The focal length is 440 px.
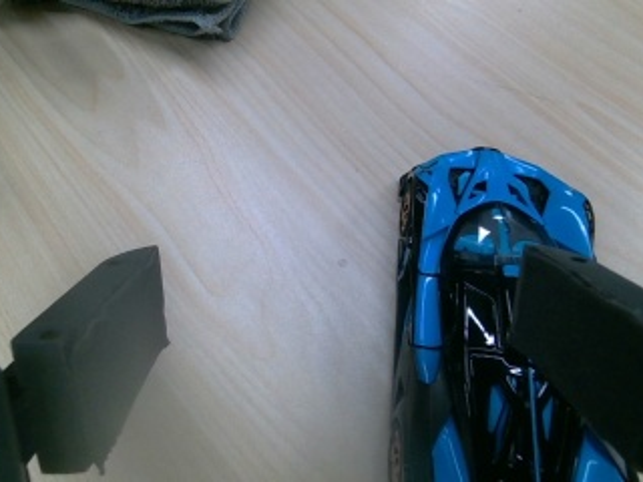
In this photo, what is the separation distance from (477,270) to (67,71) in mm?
214

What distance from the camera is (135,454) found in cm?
14.5

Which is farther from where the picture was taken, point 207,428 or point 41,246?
point 41,246

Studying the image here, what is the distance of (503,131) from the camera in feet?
0.680

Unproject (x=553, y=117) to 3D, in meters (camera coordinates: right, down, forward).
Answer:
(0.110, -0.059, 0.212)

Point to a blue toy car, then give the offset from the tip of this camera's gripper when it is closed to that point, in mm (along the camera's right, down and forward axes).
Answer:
[487,332], offset (48, 22, 24)

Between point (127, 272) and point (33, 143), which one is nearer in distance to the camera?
point (127, 272)

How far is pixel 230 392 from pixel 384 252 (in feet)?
0.265

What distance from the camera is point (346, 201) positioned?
0.189m

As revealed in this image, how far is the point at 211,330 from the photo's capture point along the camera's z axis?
0.164 m

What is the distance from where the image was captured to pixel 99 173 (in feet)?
0.621

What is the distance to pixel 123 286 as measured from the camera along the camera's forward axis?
0.074m

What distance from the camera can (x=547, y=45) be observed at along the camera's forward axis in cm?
23.2

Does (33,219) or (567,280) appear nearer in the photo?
(567,280)

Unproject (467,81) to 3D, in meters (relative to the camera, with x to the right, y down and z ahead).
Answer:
(0.072, -0.079, 0.219)

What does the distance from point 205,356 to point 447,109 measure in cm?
15.6

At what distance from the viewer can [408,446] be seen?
13.0cm

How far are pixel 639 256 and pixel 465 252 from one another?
0.283 ft
